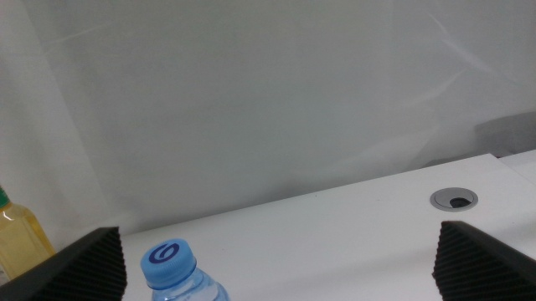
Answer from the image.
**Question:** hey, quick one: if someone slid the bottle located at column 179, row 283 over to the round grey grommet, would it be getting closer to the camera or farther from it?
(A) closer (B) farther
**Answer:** B

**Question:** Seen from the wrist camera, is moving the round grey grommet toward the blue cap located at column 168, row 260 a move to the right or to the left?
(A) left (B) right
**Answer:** A

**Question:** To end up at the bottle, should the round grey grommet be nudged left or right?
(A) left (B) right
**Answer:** A

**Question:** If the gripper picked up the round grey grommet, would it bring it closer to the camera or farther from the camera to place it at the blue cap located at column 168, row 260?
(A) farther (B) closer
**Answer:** B

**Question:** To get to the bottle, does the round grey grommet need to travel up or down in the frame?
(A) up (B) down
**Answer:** B

